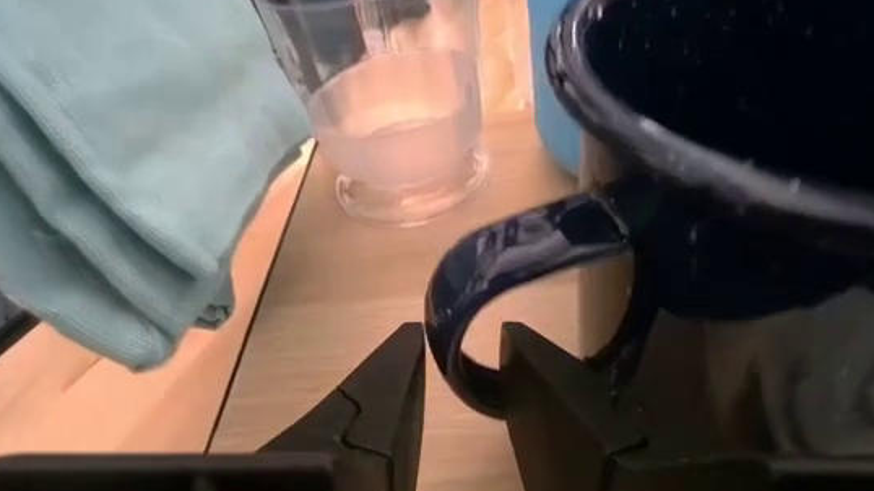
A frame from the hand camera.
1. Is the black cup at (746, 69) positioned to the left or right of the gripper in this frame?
right
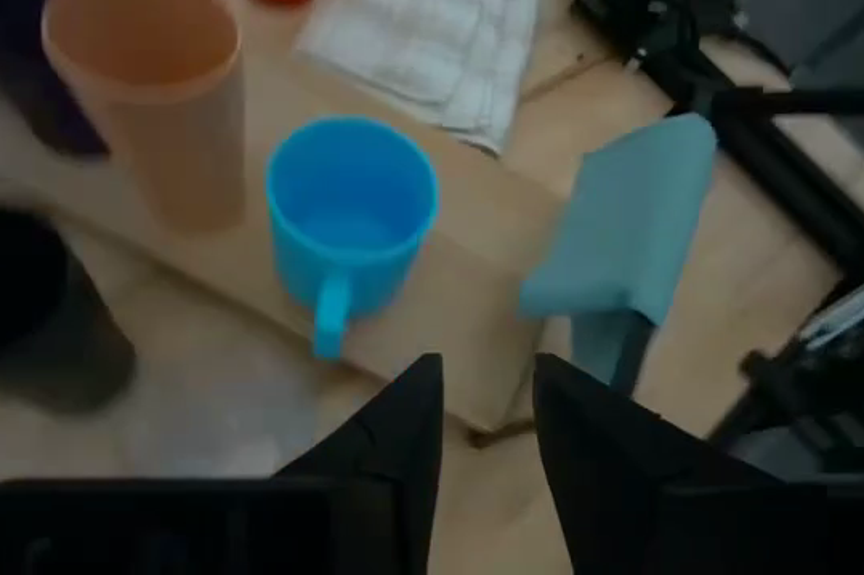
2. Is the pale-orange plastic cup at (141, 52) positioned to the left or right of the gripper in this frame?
left
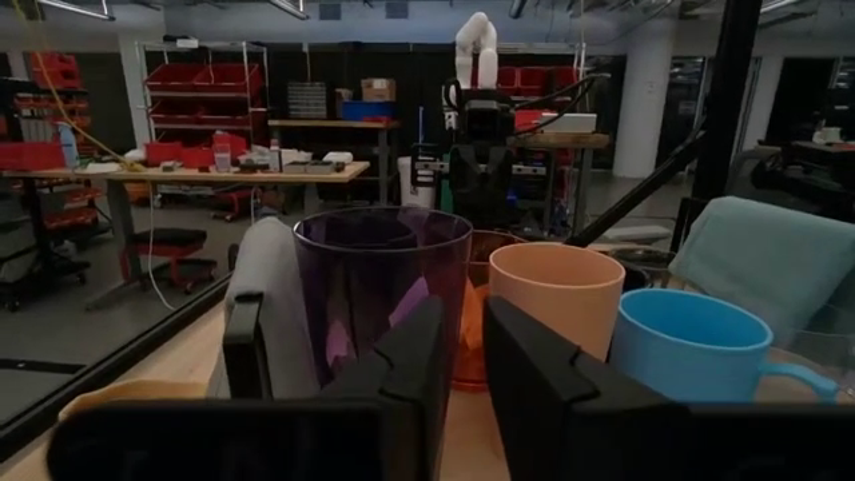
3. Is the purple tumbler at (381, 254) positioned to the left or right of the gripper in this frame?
left
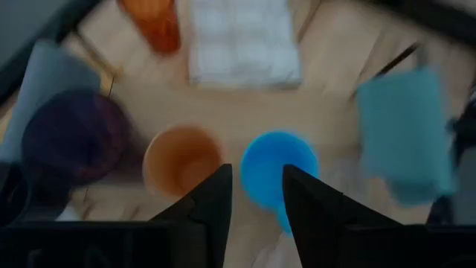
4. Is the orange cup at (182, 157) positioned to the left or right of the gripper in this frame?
left
